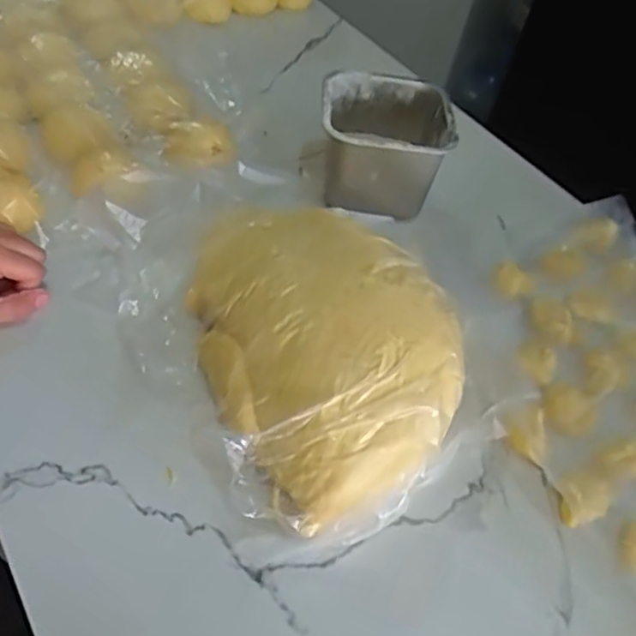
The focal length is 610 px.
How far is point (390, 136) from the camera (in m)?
0.54
